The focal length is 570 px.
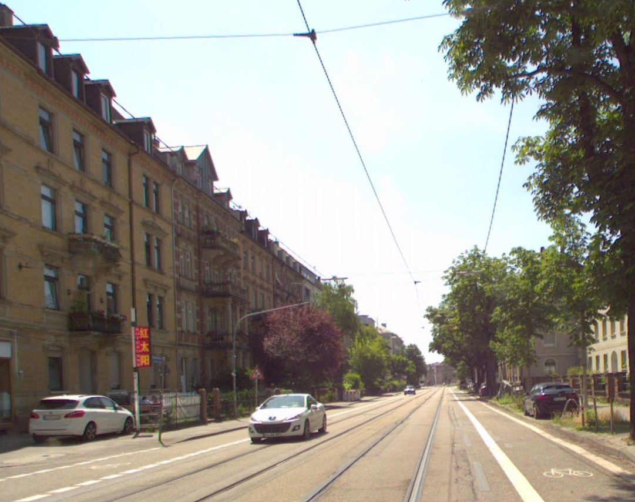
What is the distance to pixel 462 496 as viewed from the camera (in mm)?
6500

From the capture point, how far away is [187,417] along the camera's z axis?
26345 millimetres

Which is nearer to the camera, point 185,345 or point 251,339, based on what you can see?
point 185,345

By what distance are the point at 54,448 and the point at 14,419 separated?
880 cm

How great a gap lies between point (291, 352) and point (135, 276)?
14.7m

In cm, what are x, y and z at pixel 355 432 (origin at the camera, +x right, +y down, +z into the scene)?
(116, 549, 1717)

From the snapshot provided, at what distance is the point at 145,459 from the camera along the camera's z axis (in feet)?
42.8

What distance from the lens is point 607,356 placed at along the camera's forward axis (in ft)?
152

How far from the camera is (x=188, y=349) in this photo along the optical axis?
41386 millimetres

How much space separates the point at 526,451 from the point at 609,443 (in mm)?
1748

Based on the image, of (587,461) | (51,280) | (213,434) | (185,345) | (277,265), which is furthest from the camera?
(277,265)

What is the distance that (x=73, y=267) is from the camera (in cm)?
3062

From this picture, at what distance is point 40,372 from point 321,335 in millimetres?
24149

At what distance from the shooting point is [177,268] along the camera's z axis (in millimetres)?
41456

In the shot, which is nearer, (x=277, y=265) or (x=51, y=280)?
(x=51, y=280)

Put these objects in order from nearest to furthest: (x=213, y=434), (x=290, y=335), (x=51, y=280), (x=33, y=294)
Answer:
(x=213, y=434) → (x=33, y=294) → (x=51, y=280) → (x=290, y=335)

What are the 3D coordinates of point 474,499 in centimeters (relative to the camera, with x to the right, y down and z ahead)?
(190, 297, 637)

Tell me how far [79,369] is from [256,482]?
2512cm

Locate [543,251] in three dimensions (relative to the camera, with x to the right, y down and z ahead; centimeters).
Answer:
(705, -7, 1721)

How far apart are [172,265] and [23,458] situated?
985 inches

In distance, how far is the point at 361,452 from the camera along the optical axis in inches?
478

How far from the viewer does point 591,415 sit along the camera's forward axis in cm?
1571

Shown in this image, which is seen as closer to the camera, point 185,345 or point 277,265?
point 185,345
